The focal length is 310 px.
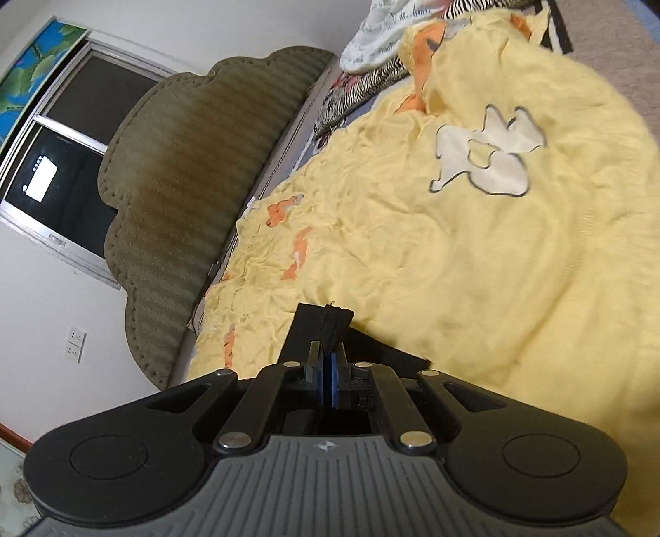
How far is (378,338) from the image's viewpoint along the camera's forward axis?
161mm

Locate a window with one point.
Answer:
(66, 165)

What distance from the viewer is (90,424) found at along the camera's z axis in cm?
4.9

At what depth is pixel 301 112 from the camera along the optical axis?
4.456ft

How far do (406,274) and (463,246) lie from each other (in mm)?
38

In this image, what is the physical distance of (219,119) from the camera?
4.420 feet

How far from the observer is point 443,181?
0.165 meters

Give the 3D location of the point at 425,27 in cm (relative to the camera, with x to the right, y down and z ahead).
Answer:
(10.0, -25.2, 22.3)

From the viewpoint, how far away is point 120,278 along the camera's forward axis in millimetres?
1186

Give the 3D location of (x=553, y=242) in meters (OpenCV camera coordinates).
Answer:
(0.086, -0.013, 0.094)

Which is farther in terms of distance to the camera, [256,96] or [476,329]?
[256,96]

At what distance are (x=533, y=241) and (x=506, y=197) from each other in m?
0.029

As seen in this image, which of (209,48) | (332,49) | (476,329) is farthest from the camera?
(332,49)

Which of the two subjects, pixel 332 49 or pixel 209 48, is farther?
pixel 332 49

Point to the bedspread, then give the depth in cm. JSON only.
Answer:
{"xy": [454, 269], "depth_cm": 13.5}

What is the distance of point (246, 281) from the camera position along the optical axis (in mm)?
500

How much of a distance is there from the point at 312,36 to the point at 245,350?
197.8 cm

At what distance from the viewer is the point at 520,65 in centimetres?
12.3

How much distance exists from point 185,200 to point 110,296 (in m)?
0.585

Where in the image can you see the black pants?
(326, 320)
